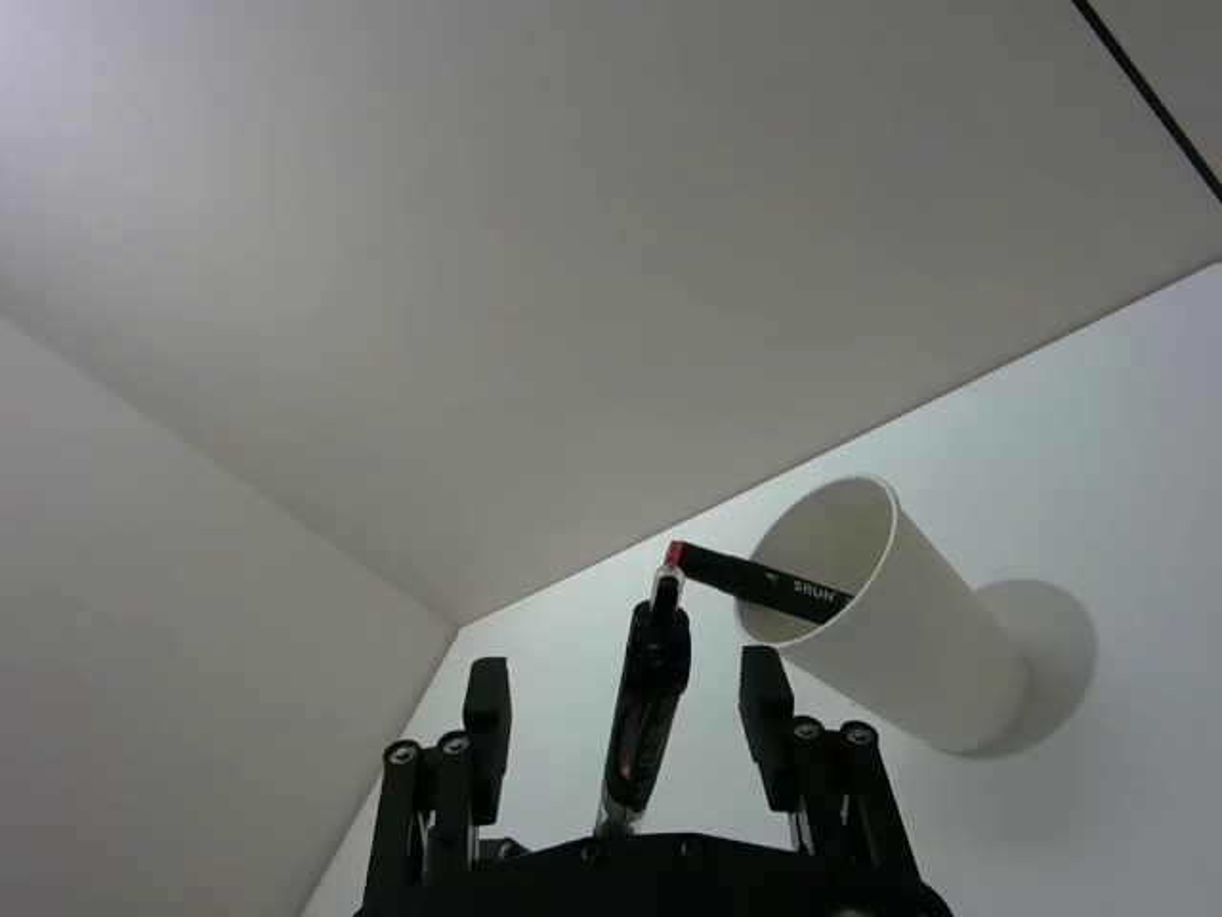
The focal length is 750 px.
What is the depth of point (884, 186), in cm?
43.7
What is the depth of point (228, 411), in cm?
84.3
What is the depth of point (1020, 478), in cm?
42.1
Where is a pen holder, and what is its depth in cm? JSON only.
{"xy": [913, 650], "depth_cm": 29.5}
